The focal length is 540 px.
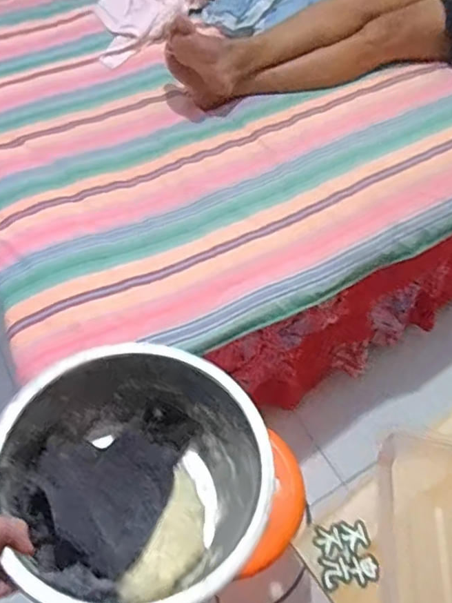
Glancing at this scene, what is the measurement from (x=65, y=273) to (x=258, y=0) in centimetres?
92.3

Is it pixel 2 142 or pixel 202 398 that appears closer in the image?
pixel 202 398

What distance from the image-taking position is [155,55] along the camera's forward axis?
141.0 centimetres

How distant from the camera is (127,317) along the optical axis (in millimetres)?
990

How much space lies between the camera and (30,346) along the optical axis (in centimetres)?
96.8

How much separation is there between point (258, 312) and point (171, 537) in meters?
0.49

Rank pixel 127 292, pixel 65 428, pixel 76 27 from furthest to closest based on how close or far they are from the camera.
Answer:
pixel 76 27 > pixel 127 292 > pixel 65 428

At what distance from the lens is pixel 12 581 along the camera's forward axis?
1.635 ft

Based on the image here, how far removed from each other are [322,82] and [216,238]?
0.53m

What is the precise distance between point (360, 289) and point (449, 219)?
0.23m

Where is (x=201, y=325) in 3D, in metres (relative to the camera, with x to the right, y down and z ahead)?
(-0.044, 0.042, 0.997)

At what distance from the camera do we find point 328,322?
1.14 metres

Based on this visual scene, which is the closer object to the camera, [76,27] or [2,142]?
[2,142]

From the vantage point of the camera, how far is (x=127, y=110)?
1327mm

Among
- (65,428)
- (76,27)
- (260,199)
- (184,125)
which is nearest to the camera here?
(65,428)

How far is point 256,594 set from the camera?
117.2 cm

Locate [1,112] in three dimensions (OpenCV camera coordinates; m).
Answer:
(-0.566, -0.474, 1.347)

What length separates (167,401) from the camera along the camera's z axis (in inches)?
28.50

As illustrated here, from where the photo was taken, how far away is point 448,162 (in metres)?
1.17

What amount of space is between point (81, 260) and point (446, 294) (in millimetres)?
886

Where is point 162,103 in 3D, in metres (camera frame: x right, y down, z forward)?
(-0.157, -0.489, 1.320)

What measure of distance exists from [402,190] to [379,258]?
6.46 inches

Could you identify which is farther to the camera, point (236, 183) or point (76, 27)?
point (76, 27)
